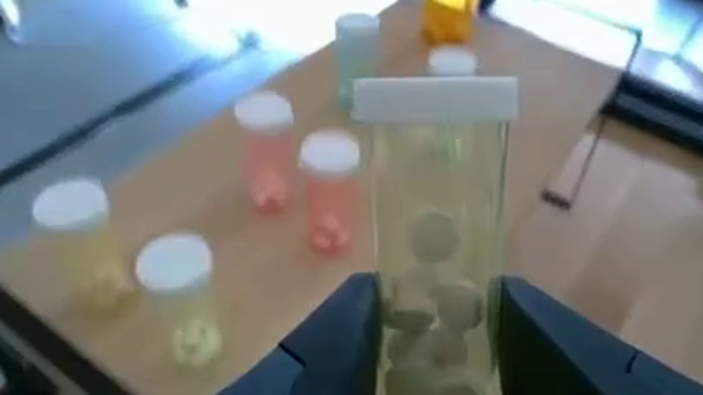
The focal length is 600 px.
- distance gripper fingertips→the pale yellowish bottle at (431,224)? Tell me briefly.
- roughly 0.8 in
